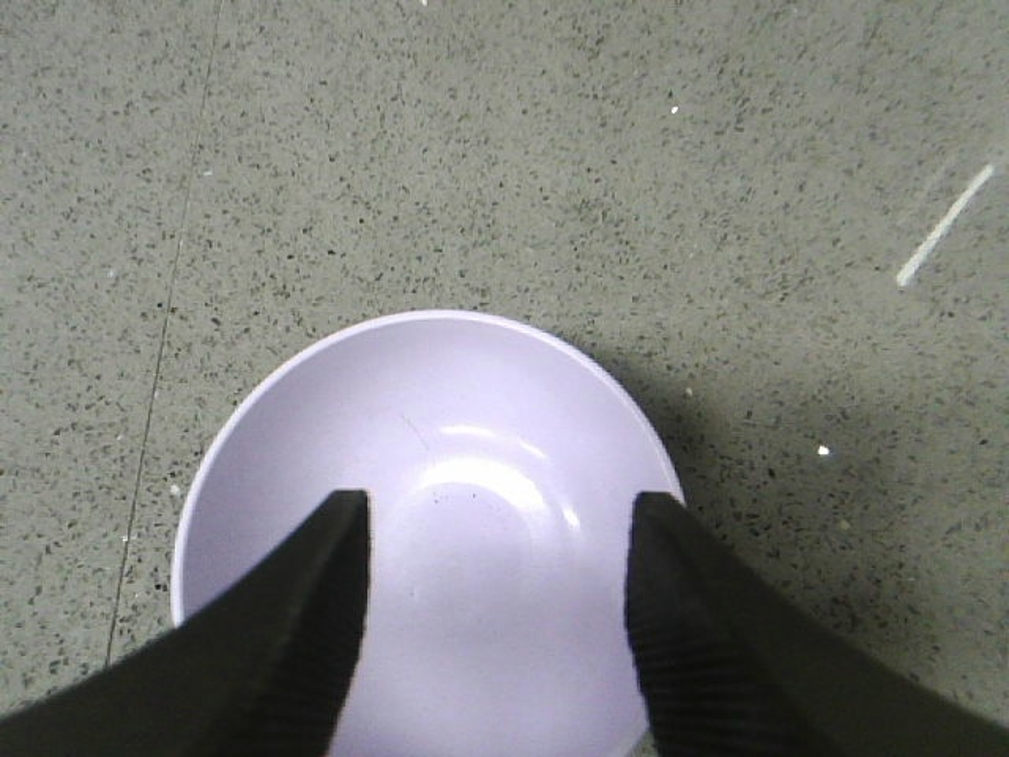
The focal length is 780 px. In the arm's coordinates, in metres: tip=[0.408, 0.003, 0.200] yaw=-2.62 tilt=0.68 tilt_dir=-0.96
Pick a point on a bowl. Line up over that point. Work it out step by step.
Bowl: pixel (502, 458)
Going straight down, the gripper lands at: (521, 577)
Gap right in the image ≈ -0.006 m
Gap up in the image ≈ 0.036 m
Image right, in the arm's axes = (cos(yaw), sin(yaw)) = (cos(-2.62), sin(-2.62)) = (-0.867, -0.498)
Image up, in the arm's axes = (-sin(yaw), cos(yaw)) = (0.498, -0.867)
Move = gap right × image right + gap up × image up = -0.006 × (-0.867, -0.498) + 0.036 × (0.498, -0.867) = (0.023, -0.028) m
Goal = tip + move = (0.408, 0.003) + (0.023, -0.028) = (0.431, -0.025) m
Length of the move = √(0.023² + (-0.028)²) = 0.036 m
Lined up before moving (within 0.02 m)? 0.036 ≥ 0.02, so no
